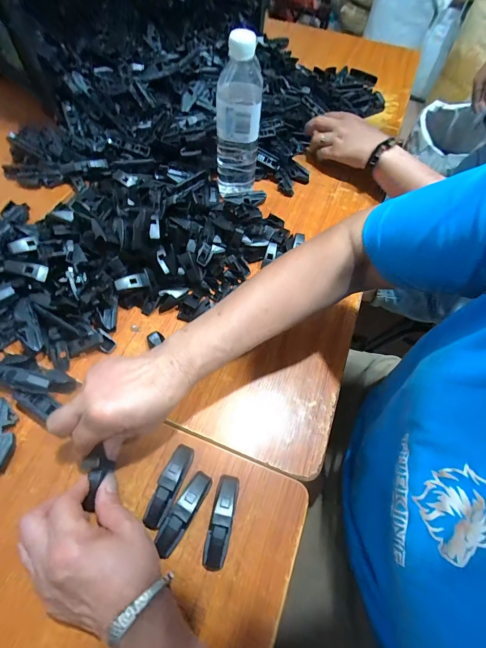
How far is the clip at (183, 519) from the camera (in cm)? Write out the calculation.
Edge pixels: (204, 473), (158, 553)
Actual size ≈ 8.8 cm
Size in the image = √((204 − 158)² + (553 − 473)²) = 92 px
Focal length ≈ 310 px
Distance from the camera = focal length × actual size / size in the image = 310 × 8.8 / 92 = 29.7 cm
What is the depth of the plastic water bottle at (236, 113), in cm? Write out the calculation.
Edge pixels: (243, 28), (232, 196)
Actual size ≈ 25.0 cm
Size in the image = √((243 − 232)² + (196 − 28)²) = 168 px
Distance from the camera = focal length × actual size / size in the image = 310 × 25.0 / 168 = 46.1 cm
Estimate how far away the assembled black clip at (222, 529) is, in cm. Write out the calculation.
Edge pixels: (231, 476), (210, 571)
Actual size ≈ 9.2 cm
Size in the image = √((231 − 210)² + (571 − 476)²) = 97 px
Distance from the camera = focal length × actual size / size in the image = 310 × 9.2 / 97 = 29.4 cm
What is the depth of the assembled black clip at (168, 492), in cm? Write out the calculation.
Edge pixels: (187, 446), (146, 527)
Actual size ≈ 8.9 cm
Size in the image = √((187 − 146)² + (527 − 446)²) = 91 px
Distance from the camera = focal length × actual size / size in the image = 310 × 8.9 / 91 = 30.3 cm
